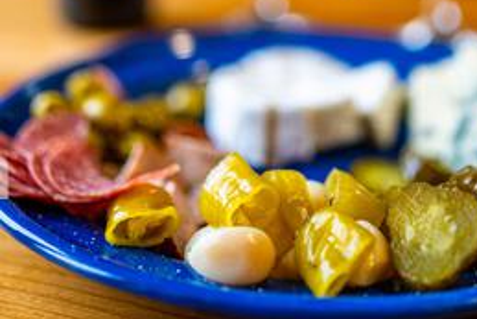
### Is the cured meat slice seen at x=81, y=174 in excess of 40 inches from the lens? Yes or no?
No

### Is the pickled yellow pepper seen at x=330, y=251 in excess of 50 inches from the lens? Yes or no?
No

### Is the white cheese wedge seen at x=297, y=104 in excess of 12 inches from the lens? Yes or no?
Yes

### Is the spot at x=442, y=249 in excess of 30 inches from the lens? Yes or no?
No

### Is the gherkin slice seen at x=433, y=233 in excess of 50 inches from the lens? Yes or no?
No

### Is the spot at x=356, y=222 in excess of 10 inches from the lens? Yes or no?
Yes

